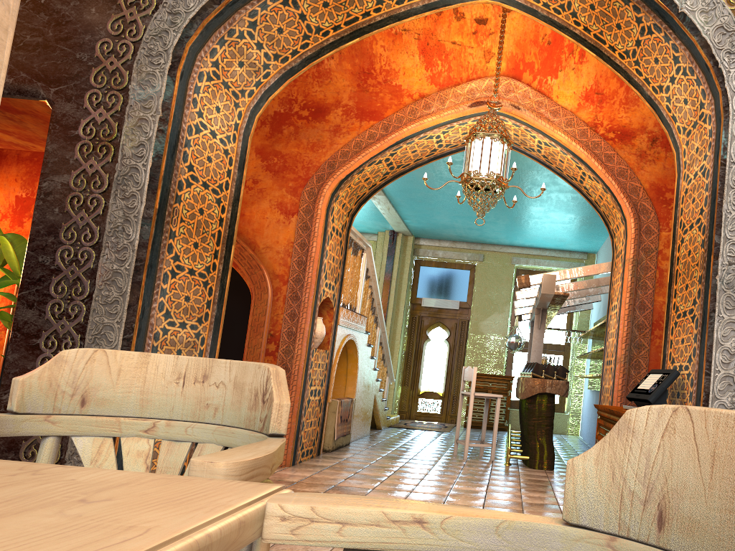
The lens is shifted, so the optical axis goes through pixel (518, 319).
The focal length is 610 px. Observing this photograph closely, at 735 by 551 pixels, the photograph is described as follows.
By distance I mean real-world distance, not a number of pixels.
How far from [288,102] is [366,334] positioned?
12.6ft

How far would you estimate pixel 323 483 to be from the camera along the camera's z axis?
6.05 m

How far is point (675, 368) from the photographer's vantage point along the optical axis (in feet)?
14.7

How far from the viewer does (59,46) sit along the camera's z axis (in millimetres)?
4000

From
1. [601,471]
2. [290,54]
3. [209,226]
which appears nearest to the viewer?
[601,471]

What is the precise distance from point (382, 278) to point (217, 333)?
9.58 m

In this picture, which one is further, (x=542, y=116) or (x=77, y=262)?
(x=542, y=116)

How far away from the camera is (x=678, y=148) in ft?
16.4

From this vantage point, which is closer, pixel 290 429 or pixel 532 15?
pixel 532 15

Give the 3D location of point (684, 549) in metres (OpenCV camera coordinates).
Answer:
(0.19, 0.25, 0.67)

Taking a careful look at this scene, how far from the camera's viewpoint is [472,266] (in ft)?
49.5

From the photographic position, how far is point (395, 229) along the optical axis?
1411cm

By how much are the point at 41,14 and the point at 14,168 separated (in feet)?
13.8

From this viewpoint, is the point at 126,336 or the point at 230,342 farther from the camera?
the point at 230,342

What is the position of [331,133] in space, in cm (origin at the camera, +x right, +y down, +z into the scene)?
(-221, -221, 726)

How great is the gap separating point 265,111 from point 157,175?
12.3 feet

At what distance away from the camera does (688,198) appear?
4636 mm

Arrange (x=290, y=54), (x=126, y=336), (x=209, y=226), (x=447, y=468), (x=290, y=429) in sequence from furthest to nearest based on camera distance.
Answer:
(x=447, y=468) > (x=290, y=429) > (x=290, y=54) > (x=209, y=226) > (x=126, y=336)

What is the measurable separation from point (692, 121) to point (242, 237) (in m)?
5.20

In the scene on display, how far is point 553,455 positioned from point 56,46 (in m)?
6.82

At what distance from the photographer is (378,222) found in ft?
45.1

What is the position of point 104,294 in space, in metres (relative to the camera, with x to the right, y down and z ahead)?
(-2.51, -0.15, 3.74)

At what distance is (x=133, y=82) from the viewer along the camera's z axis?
12.7 ft
